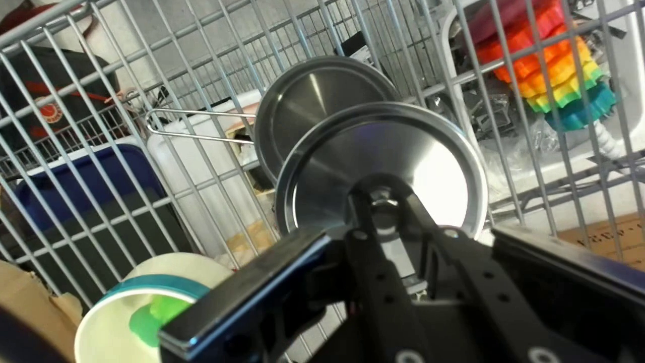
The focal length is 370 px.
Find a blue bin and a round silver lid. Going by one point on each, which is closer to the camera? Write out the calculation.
Blue bin: pixel (133, 154), depth ≈ 69.2 cm
Round silver lid: pixel (332, 83), depth ≈ 24.6 cm
Depths: 24.6 < 69.2
Closer to the camera: round silver lid
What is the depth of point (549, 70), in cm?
56.8
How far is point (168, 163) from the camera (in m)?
0.715
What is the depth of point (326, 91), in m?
0.247
